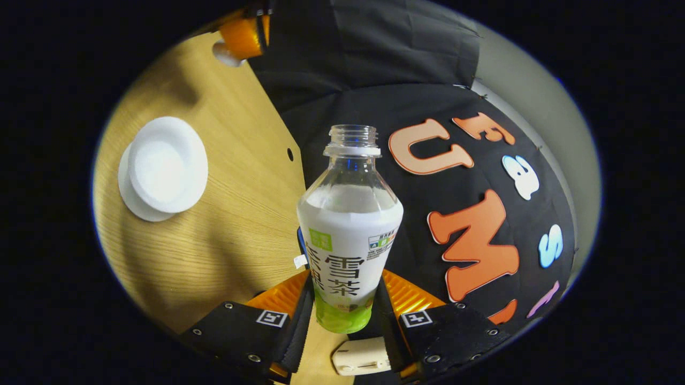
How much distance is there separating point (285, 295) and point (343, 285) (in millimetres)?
41

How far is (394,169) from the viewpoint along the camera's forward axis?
1.908ft

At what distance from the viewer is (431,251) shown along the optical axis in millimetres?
429

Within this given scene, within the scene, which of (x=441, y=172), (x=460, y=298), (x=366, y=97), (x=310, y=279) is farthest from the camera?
(x=366, y=97)

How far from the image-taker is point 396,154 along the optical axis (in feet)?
2.00

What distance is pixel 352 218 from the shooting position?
0.08m

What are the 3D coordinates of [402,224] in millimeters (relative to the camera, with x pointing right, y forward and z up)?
(175, 492, -96)

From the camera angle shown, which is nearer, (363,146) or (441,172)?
(363,146)

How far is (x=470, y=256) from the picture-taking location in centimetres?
37.6

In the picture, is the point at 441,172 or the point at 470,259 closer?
the point at 470,259

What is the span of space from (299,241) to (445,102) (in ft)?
3.31

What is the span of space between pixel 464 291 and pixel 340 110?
963 millimetres

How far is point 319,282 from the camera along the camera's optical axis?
0.338 feet

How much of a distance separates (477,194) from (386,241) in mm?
560

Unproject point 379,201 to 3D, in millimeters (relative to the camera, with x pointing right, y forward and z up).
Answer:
(17, 84, -3)

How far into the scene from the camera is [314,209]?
82 mm

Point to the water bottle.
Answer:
[349, 235]

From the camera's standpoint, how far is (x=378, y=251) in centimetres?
8.6
